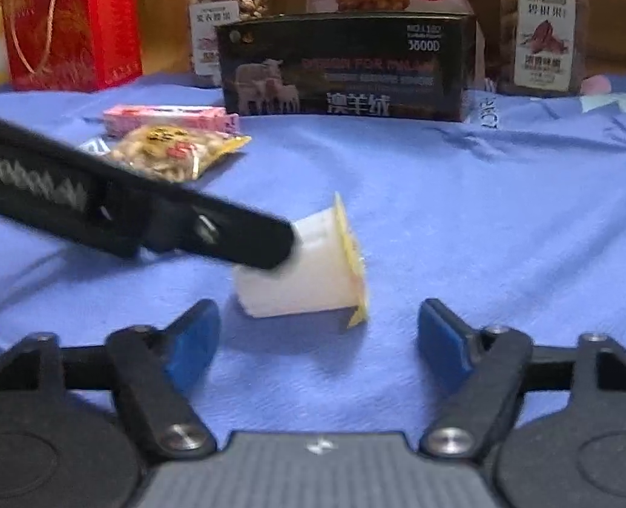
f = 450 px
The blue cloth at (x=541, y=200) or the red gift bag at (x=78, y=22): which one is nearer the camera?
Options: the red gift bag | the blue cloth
the blue cloth
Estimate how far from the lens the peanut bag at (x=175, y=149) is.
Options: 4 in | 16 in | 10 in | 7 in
10 in
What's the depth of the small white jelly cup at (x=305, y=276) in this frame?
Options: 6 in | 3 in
6 in
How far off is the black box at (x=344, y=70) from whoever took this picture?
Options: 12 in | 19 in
12 in
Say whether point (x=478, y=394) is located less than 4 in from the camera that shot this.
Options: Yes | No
Yes
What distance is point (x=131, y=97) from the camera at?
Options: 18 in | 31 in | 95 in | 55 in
18 in
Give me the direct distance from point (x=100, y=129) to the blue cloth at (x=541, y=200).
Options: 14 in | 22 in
14 in
